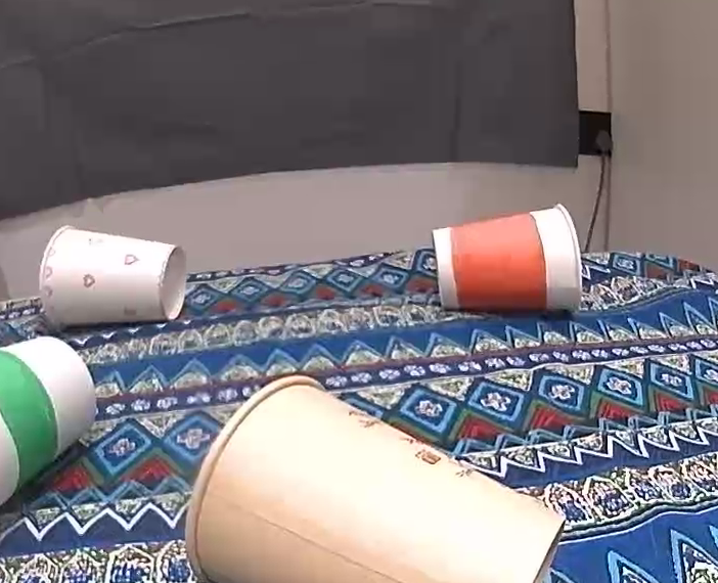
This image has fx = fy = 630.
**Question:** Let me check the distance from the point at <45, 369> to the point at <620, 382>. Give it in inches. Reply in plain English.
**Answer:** Straight-line distance, the point at <45, 369> to the point at <620, 382>: 11.1 inches.

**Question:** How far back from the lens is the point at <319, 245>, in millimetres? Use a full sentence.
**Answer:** The camera sees the point at <319, 245> at a depth of 1153 millimetres.

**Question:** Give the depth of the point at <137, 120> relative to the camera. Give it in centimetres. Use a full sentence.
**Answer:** The point at <137, 120> lies at roughly 104.9 centimetres from the camera.

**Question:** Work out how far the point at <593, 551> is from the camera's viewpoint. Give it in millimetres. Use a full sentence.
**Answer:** Looking through the camera, the point at <593, 551> is about 193 millimetres away.

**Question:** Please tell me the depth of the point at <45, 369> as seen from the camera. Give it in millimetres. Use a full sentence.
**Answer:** The point at <45, 369> has a depth from the camera of 241 millimetres.

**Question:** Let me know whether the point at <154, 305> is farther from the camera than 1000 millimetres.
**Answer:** No.

